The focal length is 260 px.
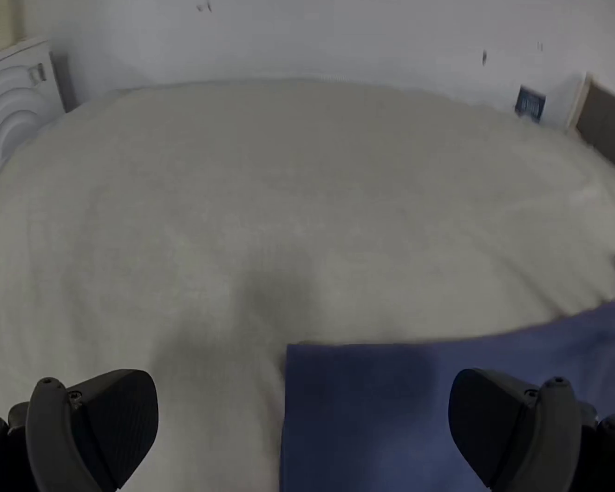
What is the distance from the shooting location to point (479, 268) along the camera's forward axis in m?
0.191

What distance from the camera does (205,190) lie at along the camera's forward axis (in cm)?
24.7

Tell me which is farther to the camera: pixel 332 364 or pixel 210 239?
pixel 210 239

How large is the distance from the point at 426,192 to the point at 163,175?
0.291 meters

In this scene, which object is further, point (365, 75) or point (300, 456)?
point (365, 75)

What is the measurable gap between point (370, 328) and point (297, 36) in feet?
2.930

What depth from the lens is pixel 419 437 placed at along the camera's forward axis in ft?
0.362

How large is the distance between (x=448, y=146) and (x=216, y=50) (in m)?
0.797

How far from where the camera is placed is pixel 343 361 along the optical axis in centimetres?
14.2

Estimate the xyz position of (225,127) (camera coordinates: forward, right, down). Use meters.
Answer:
(0.359, -0.123, -0.179)

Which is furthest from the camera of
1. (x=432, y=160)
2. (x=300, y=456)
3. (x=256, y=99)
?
(x=256, y=99)

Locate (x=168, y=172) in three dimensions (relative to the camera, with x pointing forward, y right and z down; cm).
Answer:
(27.1, -16.0, -8.5)

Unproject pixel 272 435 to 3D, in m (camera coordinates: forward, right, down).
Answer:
(0.114, -0.018, 0.098)

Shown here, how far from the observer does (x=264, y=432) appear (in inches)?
4.50

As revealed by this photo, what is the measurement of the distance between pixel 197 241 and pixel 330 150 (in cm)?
19.6

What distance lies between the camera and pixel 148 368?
0.429 ft

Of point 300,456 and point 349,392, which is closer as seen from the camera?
point 300,456

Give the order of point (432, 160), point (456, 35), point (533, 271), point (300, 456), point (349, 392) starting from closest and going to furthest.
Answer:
point (300, 456) → point (349, 392) → point (533, 271) → point (432, 160) → point (456, 35)

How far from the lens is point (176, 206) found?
230 millimetres

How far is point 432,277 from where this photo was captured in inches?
7.27

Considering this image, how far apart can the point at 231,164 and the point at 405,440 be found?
0.295 metres

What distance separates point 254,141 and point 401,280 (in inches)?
10.02

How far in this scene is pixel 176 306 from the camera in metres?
0.161
